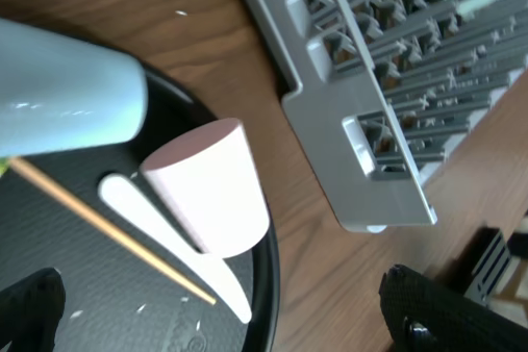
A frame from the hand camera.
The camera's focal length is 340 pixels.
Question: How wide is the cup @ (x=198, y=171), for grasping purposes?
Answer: about 6.4 centimeters

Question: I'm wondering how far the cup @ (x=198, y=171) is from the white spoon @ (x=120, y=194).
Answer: about 7.1 centimeters

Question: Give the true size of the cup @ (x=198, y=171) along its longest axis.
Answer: about 9.5 centimeters

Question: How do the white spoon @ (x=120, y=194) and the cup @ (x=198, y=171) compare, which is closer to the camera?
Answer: the cup

